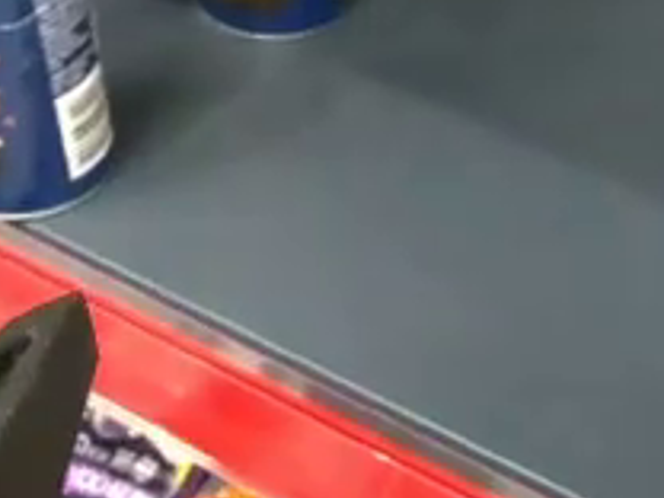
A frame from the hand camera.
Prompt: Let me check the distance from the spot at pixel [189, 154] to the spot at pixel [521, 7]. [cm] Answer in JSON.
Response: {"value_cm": 17.1}

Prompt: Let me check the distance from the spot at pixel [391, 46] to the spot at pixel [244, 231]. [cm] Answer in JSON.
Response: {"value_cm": 12.2}

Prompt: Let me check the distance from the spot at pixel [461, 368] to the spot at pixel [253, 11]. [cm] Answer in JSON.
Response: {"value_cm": 18.7}

